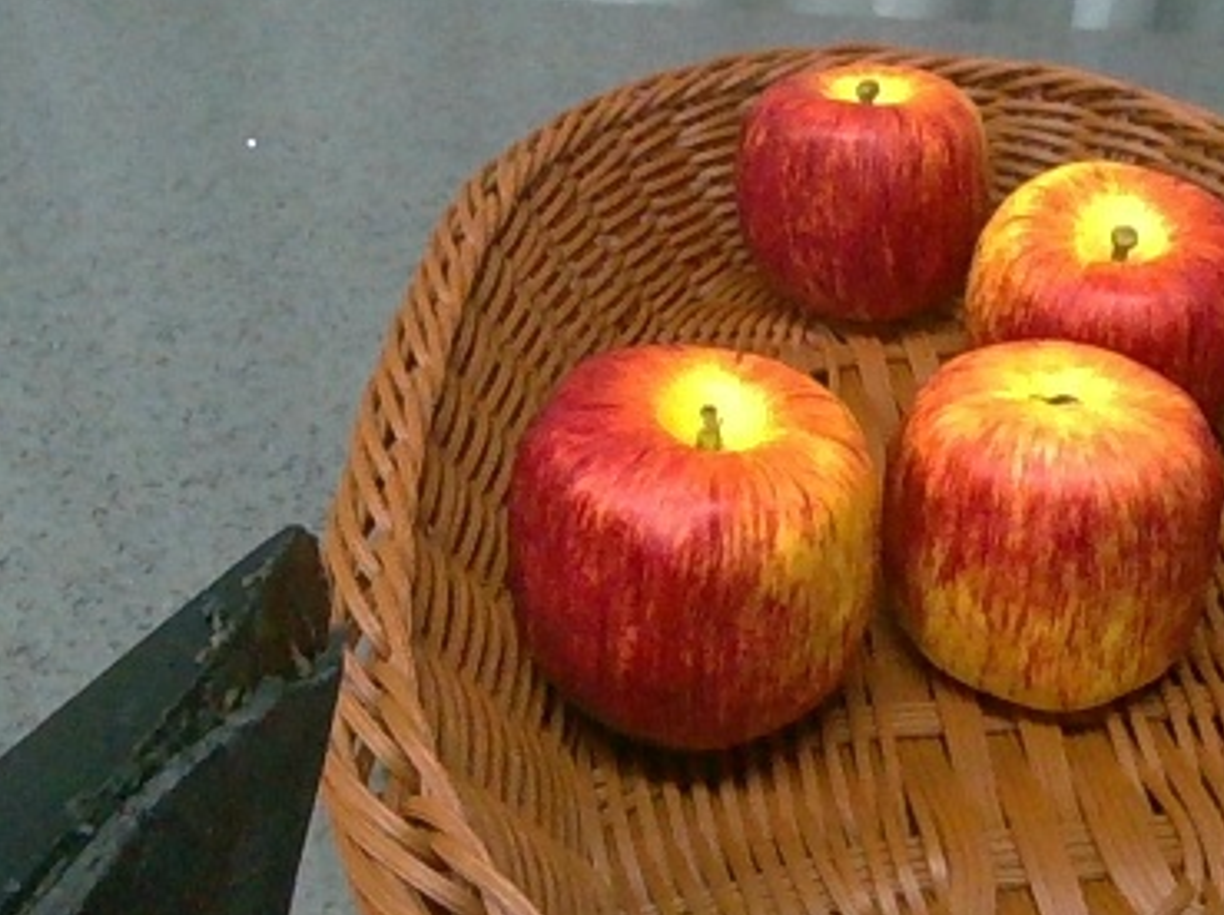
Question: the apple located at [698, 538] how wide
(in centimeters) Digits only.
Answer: 6.5

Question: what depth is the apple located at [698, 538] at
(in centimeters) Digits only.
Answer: 21.6

